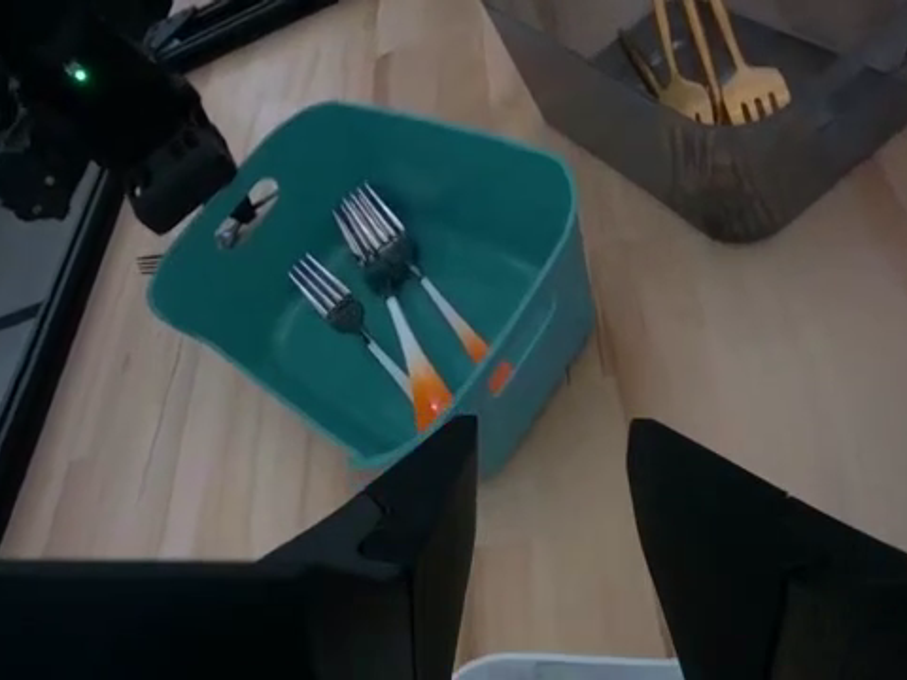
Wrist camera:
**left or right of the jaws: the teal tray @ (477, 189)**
Left.

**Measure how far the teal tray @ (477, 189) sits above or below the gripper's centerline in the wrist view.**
2.5 centimeters up.

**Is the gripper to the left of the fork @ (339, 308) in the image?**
No.

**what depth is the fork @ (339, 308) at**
~33.7 centimeters.

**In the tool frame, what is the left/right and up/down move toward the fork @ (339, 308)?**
10.4 centimeters left / 4.0 centimeters down.

